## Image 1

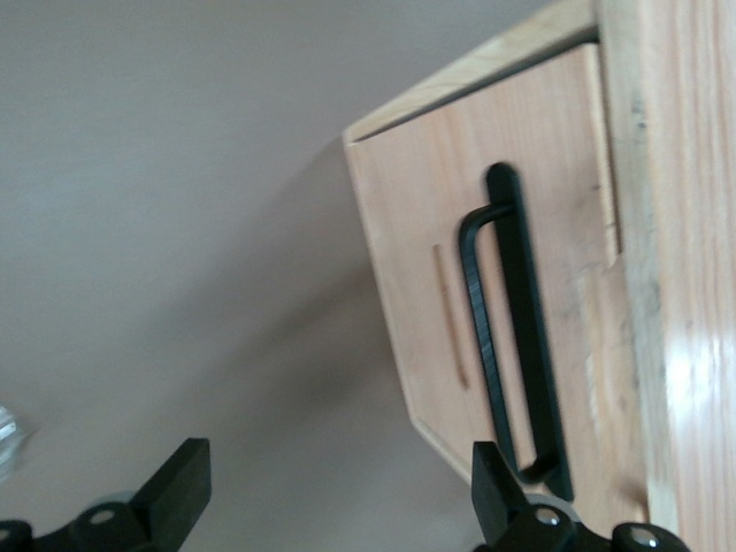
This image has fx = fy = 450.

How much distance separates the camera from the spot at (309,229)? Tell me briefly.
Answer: The scene depth at the spot at (309,229) is 45.0 cm.
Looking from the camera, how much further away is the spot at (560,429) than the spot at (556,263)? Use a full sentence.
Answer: Along the viewing axis, the spot at (560,429) lies beyond the spot at (556,263) by 3.2 cm.
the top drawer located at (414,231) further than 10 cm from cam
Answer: yes
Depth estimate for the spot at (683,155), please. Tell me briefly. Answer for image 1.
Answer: The scene depth at the spot at (683,155) is 13.9 cm.
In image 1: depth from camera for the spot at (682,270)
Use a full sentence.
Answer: The spot at (682,270) appears at a camera distance of 14.7 cm.
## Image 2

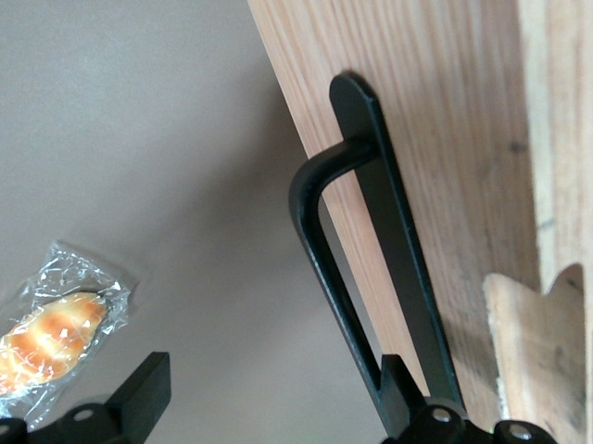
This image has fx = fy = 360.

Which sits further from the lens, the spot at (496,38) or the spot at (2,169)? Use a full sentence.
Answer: In terms of distance to the camera, between the spot at (2,169) and the spot at (496,38) the larger belongs to the spot at (2,169).
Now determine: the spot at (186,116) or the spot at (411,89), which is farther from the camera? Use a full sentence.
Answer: Of the spot at (186,116) and the spot at (411,89), the one with the larger depth is the spot at (186,116).
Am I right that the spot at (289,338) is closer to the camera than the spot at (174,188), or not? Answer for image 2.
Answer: no
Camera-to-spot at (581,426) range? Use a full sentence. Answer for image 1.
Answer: The distance from the camera to the spot at (581,426) is 21.0 cm.
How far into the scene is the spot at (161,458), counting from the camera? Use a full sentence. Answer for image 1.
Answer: The distance from the camera to the spot at (161,458) is 42.4 cm.
